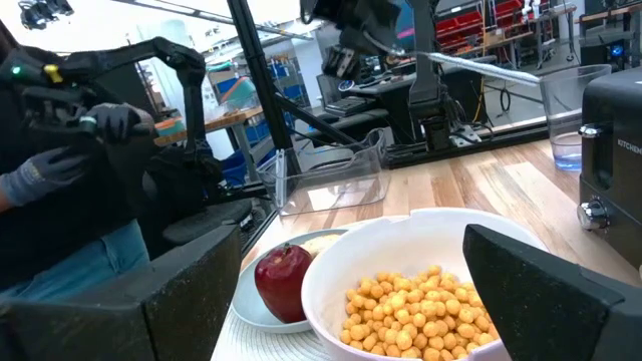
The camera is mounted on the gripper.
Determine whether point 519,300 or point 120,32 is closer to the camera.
Point 519,300 is nearer the lens.
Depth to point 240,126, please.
It's 223.1 cm away.
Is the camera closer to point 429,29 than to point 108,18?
yes
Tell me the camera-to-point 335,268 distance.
Roughly 31.3 cm.
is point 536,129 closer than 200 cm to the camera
yes
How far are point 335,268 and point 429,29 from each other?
Looks like 56.7 cm.
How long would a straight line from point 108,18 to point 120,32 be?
About 16.1 cm.
